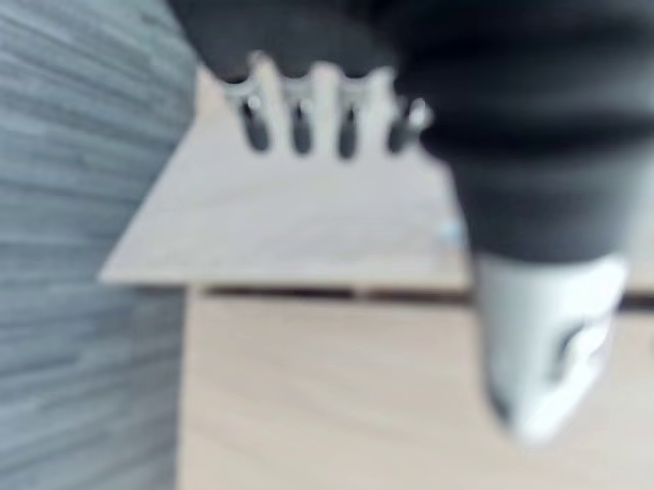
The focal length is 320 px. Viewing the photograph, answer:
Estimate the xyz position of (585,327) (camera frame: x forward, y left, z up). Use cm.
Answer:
(11.1, -8.7, -2.2)

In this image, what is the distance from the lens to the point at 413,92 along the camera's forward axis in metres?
0.084

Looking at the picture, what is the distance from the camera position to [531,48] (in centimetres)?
6.3

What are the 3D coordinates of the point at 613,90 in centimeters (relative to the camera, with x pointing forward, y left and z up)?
(6.3, -5.5, 3.4)

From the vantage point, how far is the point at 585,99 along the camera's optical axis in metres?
0.064

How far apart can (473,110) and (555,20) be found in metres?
0.021

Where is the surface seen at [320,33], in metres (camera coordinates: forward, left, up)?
(0.096, 0.004, 0.069)

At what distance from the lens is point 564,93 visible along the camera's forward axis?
0.212 ft

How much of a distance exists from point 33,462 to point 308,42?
75.5 cm

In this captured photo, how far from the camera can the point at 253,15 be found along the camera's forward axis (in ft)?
0.302

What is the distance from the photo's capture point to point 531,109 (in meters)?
0.069

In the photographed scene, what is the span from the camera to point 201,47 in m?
0.106

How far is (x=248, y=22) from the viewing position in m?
0.095

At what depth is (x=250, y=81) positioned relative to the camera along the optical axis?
0.456ft
